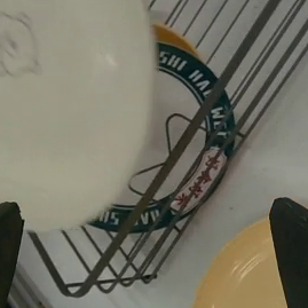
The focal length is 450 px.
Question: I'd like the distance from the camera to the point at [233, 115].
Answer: 42.0cm

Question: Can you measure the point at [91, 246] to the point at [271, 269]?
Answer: 24.8cm

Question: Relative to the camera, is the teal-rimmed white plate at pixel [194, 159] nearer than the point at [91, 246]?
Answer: yes

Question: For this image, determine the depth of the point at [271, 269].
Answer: 37.4cm

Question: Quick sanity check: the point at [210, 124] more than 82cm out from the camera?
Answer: no

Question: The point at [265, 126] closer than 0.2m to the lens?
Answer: no

